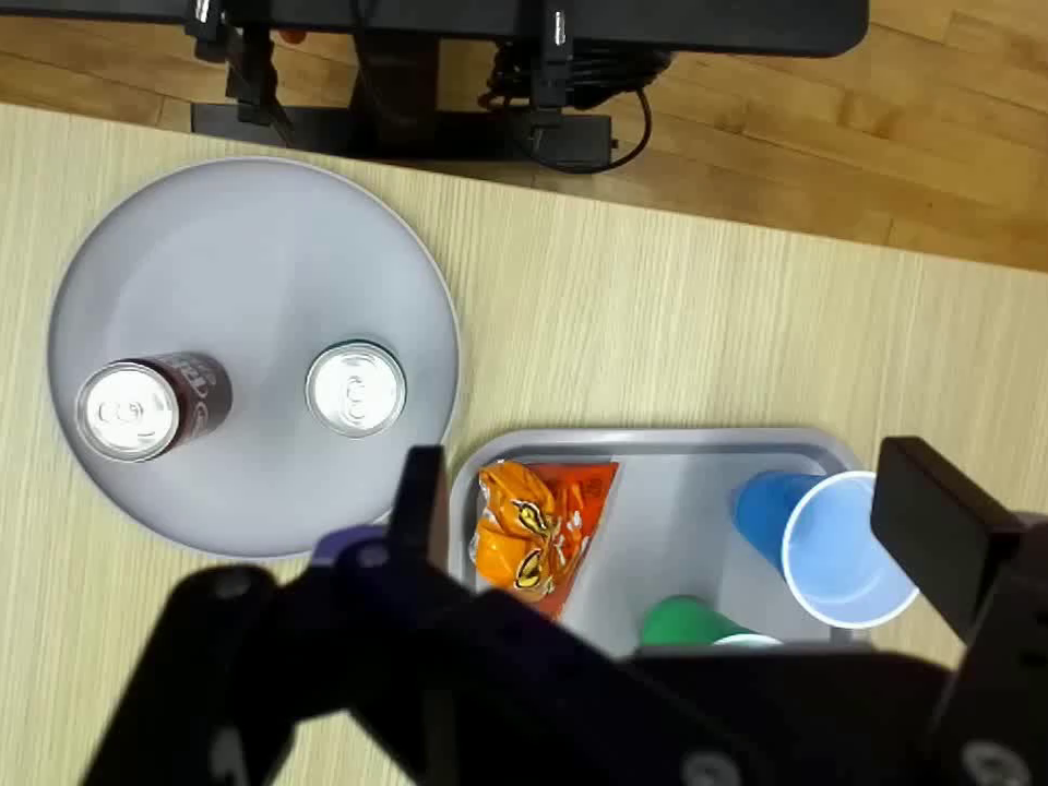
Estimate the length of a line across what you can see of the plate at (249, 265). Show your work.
Real size ≈ 26.4 cm
Edge pixels: (127, 513), (375, 197)
Apparent size = sqrt((375 - 127)^2 + (513 - 197)^2) = 402 px
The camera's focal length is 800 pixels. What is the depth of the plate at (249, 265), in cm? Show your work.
Distance = focal length * real size / apparent size = 800 * 26.4 / 402 = 52.5 cm
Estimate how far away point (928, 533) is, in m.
0.139
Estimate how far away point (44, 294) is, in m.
0.520
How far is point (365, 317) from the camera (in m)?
0.540
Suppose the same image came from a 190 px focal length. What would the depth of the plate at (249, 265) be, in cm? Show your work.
Distance = focal length * real size / apparent size = 190 * 26.4 / 402 = 12.5 cm
